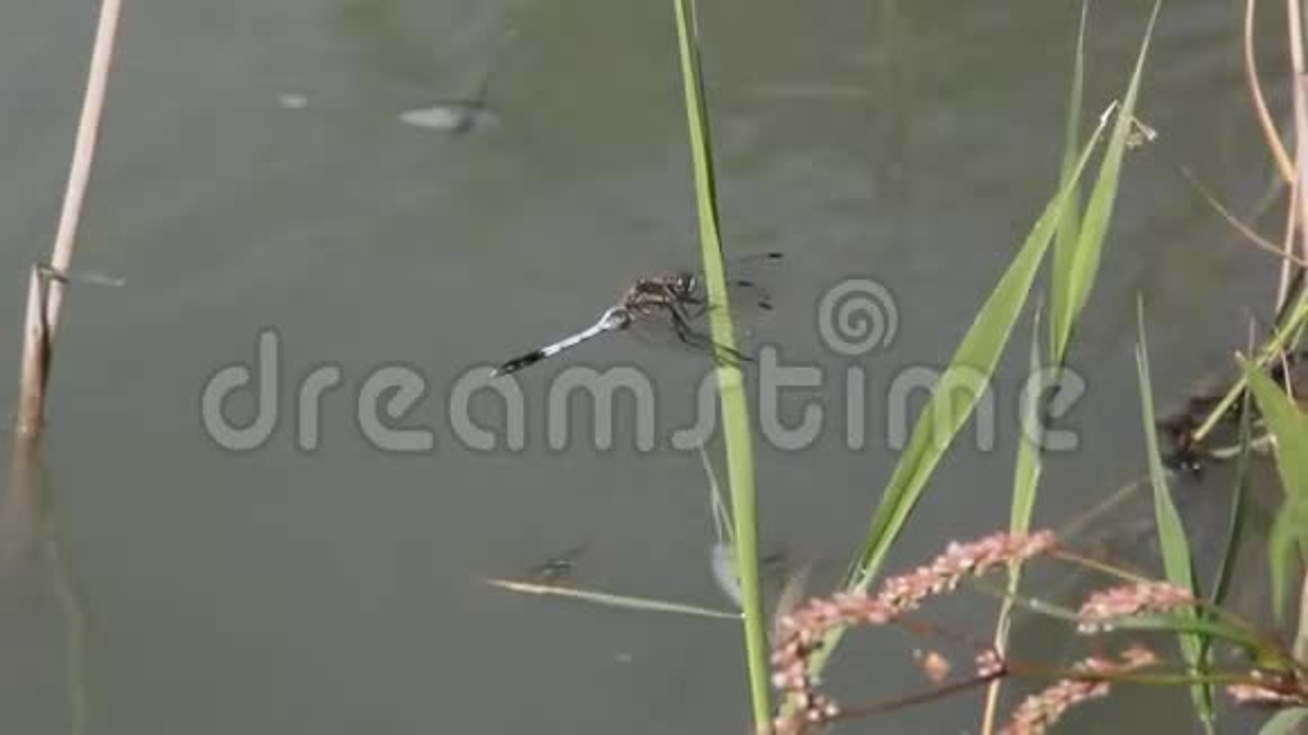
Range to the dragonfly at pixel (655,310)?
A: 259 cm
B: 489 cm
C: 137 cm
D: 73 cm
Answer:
D
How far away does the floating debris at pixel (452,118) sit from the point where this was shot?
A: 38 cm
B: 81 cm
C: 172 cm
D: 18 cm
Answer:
B
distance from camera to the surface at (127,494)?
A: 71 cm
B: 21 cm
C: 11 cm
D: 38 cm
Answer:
A
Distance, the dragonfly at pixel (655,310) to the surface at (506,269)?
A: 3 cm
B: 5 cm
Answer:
B
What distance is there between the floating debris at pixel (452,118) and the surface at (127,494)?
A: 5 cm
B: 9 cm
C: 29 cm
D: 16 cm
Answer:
D
